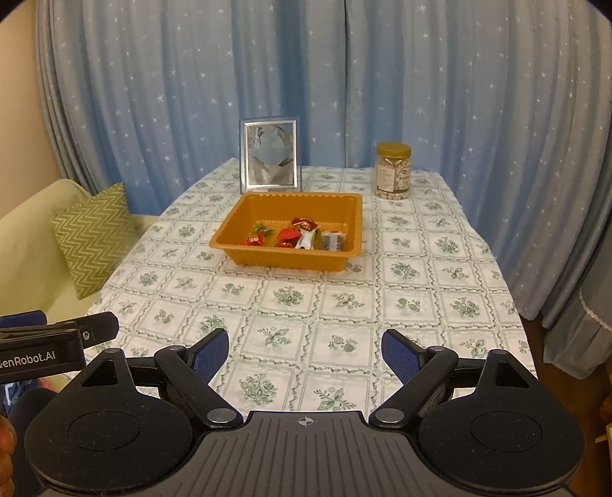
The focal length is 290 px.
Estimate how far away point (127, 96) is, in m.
0.925
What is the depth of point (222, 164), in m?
0.977
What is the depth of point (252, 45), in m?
0.747
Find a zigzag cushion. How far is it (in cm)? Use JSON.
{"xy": [94, 237], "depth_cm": 93.6}
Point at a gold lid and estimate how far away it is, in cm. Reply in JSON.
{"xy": [394, 150], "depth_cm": 66.0}
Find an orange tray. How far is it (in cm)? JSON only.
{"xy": [354, 218], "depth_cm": 55.2}
